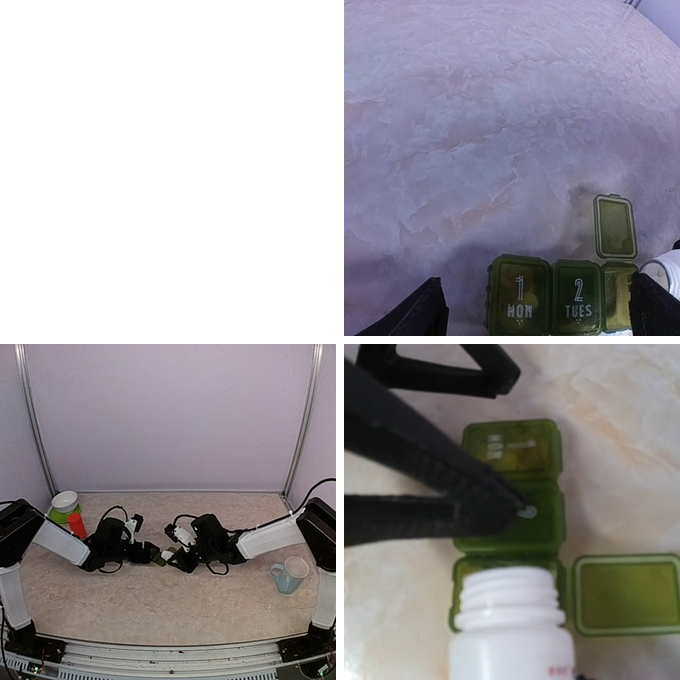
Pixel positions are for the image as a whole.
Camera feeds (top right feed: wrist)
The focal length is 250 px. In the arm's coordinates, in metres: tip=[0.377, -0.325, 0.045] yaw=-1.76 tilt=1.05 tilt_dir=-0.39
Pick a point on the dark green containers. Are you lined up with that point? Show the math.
Dark green containers: at (551, 298)
Going straight down, the gripper lands at: (528, 292)
Offset right in the image ≈ 0.012 m
Offset up in the image ≈ -0.003 m
Image right, in the arm's axes = (cos(yaw), sin(yaw)) = (cos(-1.76), sin(-1.76)) = (-0.188, -0.982)
Image up, in the arm's axes = (-sin(yaw), cos(yaw)) = (0.982, -0.188)
Move = offset right × image right + offset up × image up = 0.012 × (-0.188, -0.982) + (-0.003) × (0.982, -0.188) = (-0.005, -0.011) m
New position = tip + move = (0.377, -0.325) + (-0.005, -0.011) = (0.372, -0.336) m
Distance to move = √((-0.005)² + (-0.011)²) = 0.012 m
Lined up (within 0.02 m)? 0.012 < 0.02, so yes
